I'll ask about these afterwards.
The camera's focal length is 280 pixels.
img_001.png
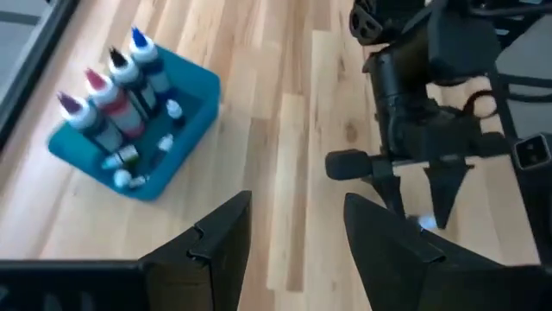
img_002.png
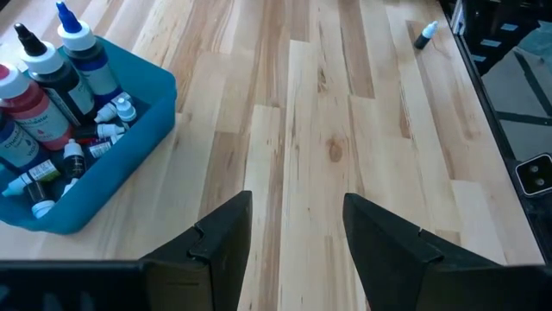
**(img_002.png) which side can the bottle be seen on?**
left

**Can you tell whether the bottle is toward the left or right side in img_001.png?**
left

